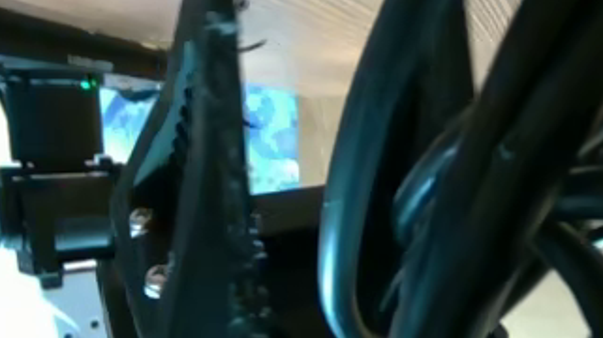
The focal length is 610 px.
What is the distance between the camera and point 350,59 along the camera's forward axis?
1.960ft

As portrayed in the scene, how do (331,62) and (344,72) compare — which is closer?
(331,62)

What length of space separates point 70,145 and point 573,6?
425 mm

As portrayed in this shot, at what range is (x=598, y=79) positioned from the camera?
0.063 m

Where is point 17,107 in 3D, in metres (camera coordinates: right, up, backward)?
(-0.186, 0.039, -0.432)

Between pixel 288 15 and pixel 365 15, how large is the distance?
5.1cm

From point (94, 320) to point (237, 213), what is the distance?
1.143 feet

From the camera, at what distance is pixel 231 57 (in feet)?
0.350

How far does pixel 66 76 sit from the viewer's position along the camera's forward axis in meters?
0.442

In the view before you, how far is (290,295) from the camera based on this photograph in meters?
0.157

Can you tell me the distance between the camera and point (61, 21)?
0.433m

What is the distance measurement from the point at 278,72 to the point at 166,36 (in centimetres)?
21.8

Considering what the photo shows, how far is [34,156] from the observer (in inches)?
17.13

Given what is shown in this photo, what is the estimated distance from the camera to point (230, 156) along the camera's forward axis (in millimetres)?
110

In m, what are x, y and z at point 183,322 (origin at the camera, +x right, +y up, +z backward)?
(-0.022, -0.029, -0.115)

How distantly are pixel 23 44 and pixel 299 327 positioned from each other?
0.335 meters

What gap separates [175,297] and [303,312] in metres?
0.043

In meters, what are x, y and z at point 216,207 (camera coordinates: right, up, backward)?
(-0.015, -0.007, -0.112)

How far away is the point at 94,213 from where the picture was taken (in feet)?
1.414
